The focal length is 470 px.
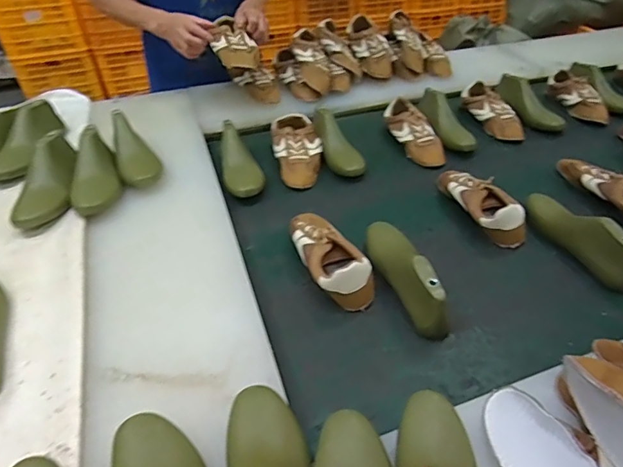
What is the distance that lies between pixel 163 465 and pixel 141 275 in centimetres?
31.8

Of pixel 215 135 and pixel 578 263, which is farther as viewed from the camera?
pixel 215 135

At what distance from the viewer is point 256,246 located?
0.842 metres

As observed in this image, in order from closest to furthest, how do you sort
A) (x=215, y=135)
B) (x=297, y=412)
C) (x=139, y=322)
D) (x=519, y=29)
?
(x=297, y=412)
(x=139, y=322)
(x=215, y=135)
(x=519, y=29)

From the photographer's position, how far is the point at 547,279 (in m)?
0.764

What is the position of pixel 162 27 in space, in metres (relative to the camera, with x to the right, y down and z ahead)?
(-0.347, -0.489, 1.127)

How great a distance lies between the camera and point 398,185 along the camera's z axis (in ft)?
3.208

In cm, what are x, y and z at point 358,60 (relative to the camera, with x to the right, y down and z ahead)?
(13.4, -48.4, 128.3)

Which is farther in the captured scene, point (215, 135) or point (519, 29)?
point (519, 29)

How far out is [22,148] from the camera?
1.020 meters

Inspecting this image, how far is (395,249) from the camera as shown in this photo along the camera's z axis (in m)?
0.719

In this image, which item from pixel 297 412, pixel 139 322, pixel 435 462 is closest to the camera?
pixel 435 462

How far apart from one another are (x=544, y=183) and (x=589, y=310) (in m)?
0.374

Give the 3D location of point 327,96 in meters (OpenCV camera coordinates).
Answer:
(0.045, -0.360, 1.207)

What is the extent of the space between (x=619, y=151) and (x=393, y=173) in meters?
0.584

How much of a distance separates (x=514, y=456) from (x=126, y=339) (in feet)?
1.624

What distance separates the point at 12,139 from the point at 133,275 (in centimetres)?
52.0

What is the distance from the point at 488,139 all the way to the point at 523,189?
0.558 ft

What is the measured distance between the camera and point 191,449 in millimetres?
510

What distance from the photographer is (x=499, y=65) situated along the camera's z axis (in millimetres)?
1496

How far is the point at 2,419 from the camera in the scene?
0.584 metres

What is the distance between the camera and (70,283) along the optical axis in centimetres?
72.9

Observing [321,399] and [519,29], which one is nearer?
[321,399]
